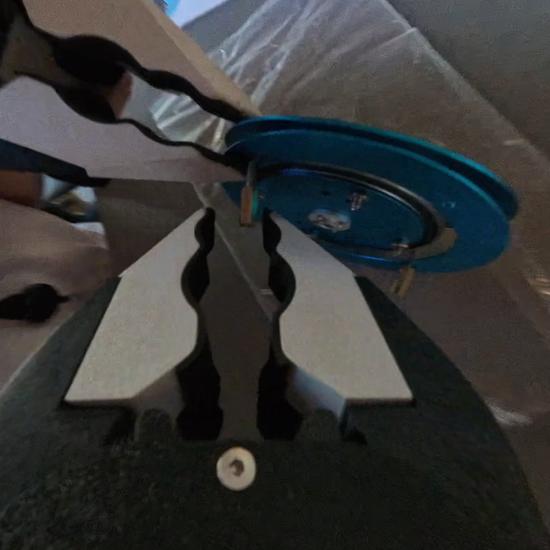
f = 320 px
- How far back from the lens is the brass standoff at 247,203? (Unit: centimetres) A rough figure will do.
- 12 cm.
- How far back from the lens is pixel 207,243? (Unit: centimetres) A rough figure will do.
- 12 cm.
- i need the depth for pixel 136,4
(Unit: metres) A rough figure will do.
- 0.10 m.
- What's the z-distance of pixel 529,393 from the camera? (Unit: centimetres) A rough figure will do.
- 18 cm.
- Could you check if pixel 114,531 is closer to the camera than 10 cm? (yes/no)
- Yes.
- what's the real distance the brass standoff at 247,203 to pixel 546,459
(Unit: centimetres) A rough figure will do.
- 19 cm.
